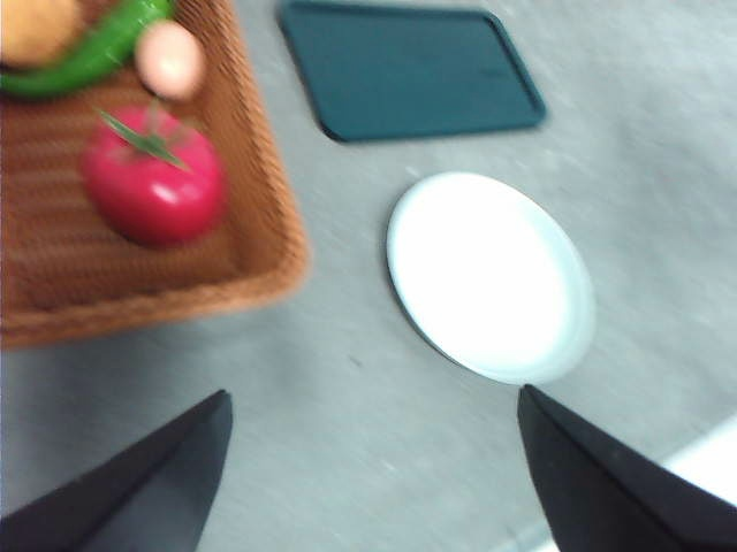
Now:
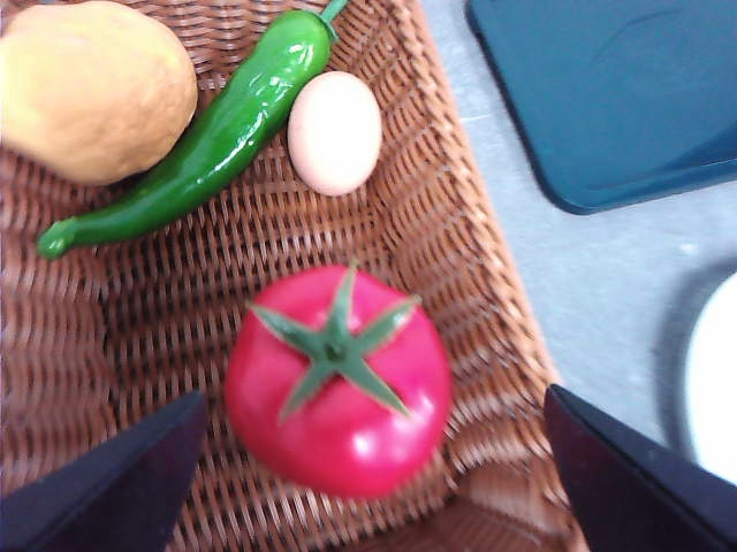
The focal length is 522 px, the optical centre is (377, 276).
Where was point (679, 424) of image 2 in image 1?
[392, 264]
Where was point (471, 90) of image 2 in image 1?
[273, 58]
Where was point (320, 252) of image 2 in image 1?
hidden
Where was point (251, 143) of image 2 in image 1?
[110, 57]
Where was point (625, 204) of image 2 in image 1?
[372, 139]
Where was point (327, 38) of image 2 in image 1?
[168, 3]
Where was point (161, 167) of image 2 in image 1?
[46, 61]
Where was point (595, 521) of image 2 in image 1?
on the gripper
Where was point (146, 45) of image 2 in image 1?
out of view
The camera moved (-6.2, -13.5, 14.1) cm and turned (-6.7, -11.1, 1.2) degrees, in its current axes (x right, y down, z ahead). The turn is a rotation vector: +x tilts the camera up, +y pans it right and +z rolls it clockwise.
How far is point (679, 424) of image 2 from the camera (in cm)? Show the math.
In image 1: (392, 264)
Lens distortion: small
Without the rotation = (392, 264) rotated by (6.7, 11.1, -1.2) degrees = (495, 200)
Shift in y = 200 − 424 = -224 px
Pixels from centre = 200 − 276 = -76 px
Depth = (focal length × move down − pixels from centre × move ahead) / shift = (522 × (-13.5) − (-76) × 14.1) / (-224) = (-7047 − (-1071.6)) / (-224) = -5975.4 / (-224) = 26.7 cm
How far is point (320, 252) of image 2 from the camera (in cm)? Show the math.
In image 1: hidden, so can't triangulate
Estimated depth ≈ 25.5 cm
